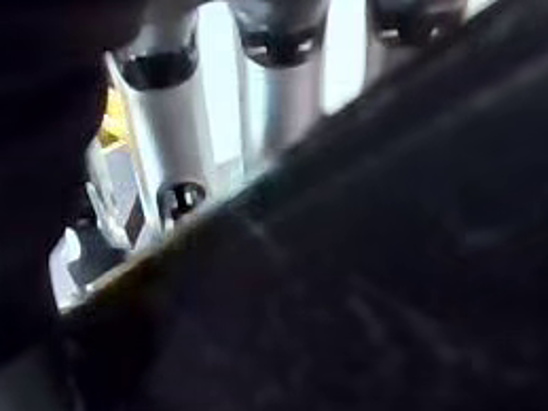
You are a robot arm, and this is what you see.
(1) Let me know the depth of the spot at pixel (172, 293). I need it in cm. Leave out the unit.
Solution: 7.8
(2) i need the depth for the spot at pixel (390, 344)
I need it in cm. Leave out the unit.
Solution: 8.7
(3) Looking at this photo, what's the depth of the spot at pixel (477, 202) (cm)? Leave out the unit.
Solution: 7.6
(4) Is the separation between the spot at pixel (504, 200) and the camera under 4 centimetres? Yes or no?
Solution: No
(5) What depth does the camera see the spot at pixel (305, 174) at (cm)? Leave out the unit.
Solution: 8.1
